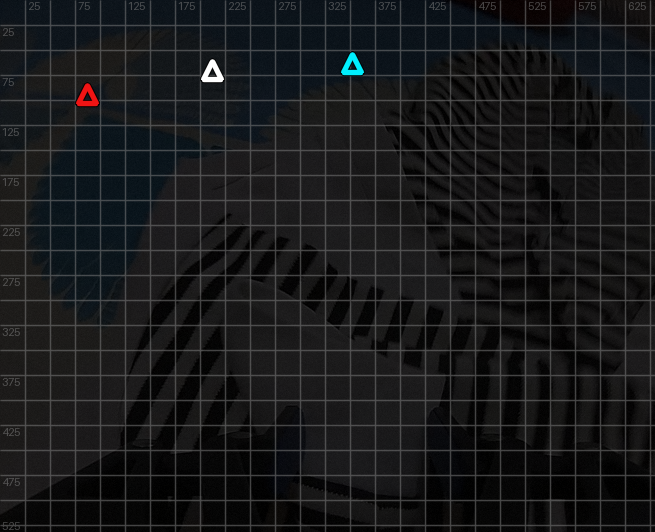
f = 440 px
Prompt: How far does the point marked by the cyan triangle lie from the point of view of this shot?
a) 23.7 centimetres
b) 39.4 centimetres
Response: b)

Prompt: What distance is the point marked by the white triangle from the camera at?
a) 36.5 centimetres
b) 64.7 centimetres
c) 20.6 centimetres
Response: a)

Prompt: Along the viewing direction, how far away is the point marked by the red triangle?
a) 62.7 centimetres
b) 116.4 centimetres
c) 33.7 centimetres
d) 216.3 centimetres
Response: c)

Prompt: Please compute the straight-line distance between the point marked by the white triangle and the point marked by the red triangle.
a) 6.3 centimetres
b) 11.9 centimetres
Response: b)

